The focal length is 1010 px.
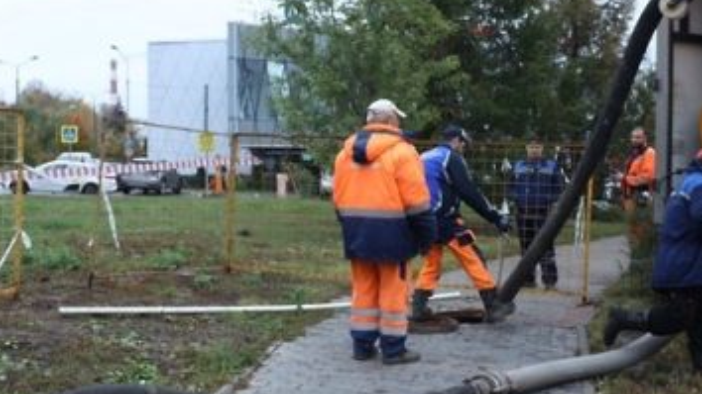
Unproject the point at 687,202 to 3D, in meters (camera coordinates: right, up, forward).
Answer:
(2.11, -0.04, 6.47)

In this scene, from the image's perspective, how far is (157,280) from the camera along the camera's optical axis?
10300 mm

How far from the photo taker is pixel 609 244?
1789 cm

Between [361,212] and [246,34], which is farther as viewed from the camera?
[246,34]

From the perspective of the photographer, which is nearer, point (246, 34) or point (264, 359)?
point (264, 359)

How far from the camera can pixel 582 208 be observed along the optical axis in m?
11.6

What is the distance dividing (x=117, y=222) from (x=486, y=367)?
1104 cm

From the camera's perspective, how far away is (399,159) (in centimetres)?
666

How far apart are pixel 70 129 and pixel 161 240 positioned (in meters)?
13.1

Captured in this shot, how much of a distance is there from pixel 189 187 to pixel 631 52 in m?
14.4

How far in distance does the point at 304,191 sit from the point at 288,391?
29.6 ft

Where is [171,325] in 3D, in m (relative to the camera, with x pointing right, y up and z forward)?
(-1.43, -1.02, 8.00)

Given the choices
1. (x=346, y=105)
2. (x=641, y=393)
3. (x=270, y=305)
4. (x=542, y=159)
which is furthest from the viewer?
(x=346, y=105)

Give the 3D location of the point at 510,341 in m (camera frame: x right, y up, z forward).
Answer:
(1.22, -1.11, 7.81)

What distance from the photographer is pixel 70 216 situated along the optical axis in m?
20.9

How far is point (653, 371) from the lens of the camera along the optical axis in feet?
22.3

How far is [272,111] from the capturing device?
20270mm

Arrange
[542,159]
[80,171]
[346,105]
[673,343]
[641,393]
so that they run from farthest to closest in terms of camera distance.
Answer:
[346,105] > [80,171] > [542,159] > [673,343] > [641,393]

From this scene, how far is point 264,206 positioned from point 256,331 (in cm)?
717

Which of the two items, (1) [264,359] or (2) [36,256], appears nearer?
(1) [264,359]

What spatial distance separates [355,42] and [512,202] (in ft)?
28.0

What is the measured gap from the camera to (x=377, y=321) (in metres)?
6.92

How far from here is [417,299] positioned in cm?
842
